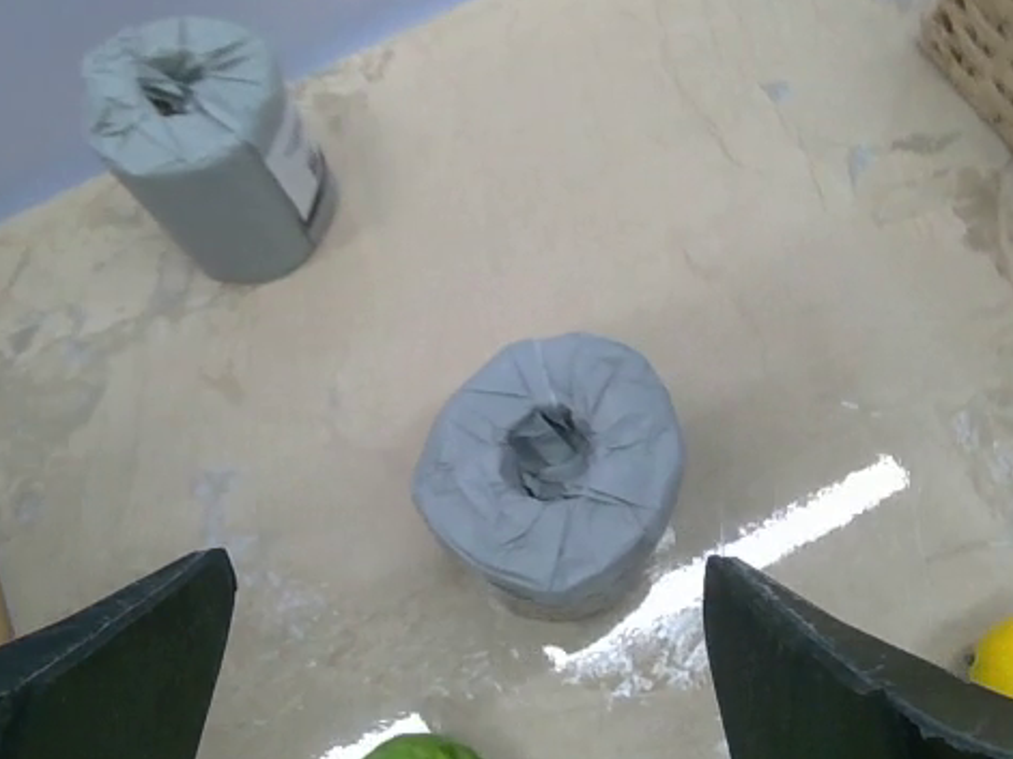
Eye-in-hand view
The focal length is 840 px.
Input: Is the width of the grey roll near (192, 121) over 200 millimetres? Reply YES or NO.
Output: NO
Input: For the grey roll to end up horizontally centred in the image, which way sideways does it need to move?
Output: right
